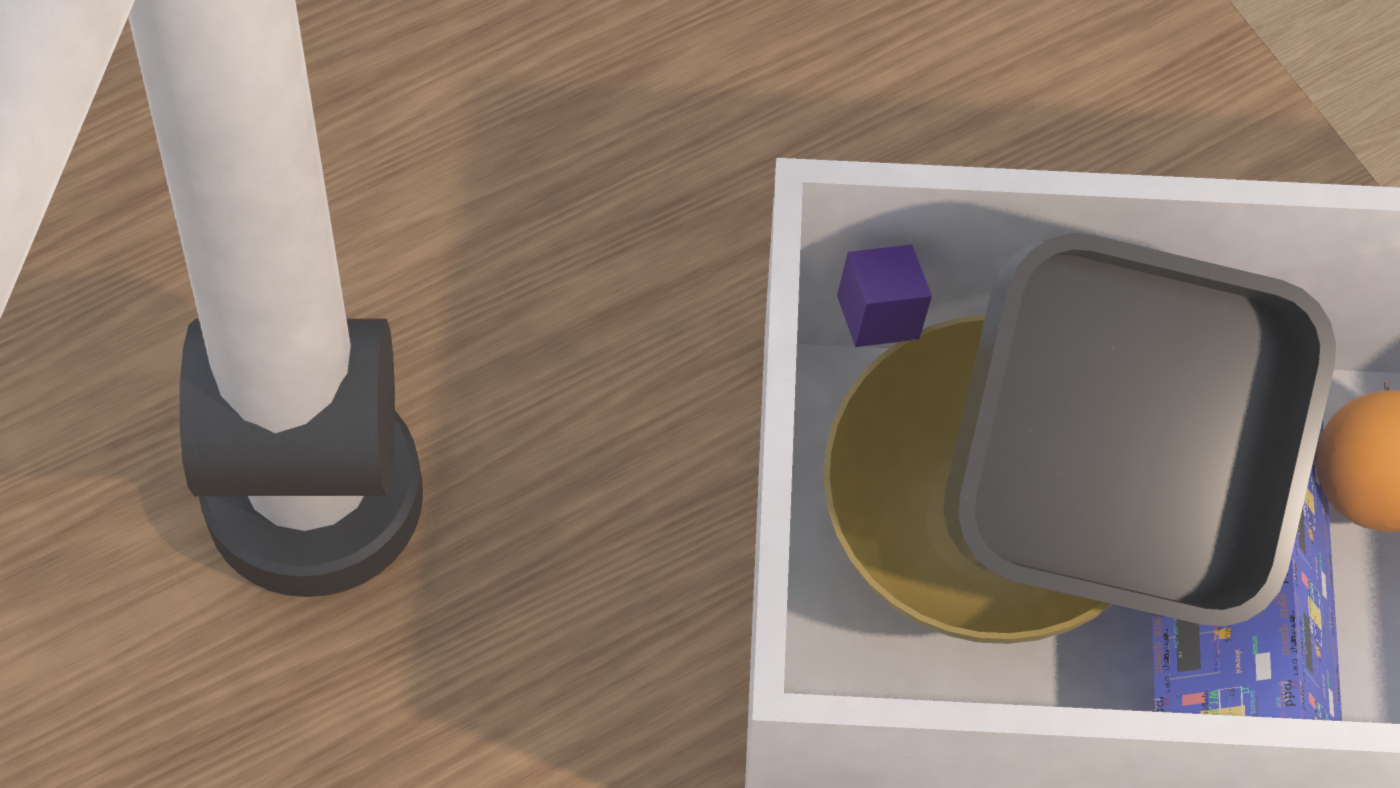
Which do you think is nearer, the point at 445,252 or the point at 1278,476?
the point at 1278,476

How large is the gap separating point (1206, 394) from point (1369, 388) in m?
0.20

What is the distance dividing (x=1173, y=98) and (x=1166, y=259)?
0.32 m

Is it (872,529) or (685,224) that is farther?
(685,224)

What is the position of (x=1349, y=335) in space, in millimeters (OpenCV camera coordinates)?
(350, -32, 1475)

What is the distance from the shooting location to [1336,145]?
158.1 cm

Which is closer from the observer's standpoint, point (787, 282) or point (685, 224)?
point (787, 282)

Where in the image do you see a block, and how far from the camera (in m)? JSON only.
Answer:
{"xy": [884, 295], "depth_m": 1.377}

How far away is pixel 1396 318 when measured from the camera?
1.46 meters

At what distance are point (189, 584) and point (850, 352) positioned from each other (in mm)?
379

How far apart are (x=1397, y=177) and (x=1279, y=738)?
4.391ft

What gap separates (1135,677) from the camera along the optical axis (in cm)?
142.3

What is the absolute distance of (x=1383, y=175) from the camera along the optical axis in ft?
8.10

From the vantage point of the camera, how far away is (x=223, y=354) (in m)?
1.29

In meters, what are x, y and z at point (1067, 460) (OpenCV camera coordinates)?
(0.180, 0.033, 1.339)

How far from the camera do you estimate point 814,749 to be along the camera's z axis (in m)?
1.26

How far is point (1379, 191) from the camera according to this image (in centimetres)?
136.7

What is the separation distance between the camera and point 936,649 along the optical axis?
4.689 feet
